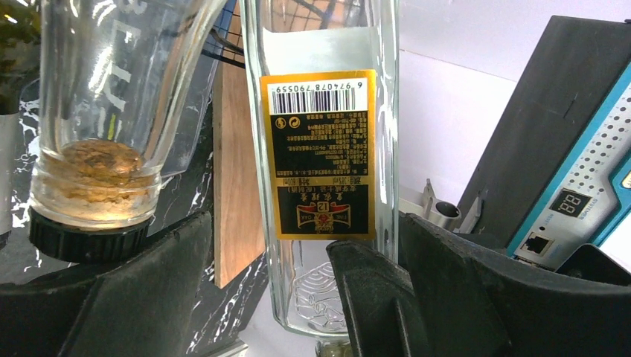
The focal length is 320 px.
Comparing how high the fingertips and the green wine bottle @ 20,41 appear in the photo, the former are lower.
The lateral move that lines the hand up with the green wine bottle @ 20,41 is 11.4 centimetres to the left.
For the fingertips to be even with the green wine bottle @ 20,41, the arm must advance 4.4 centimetres.
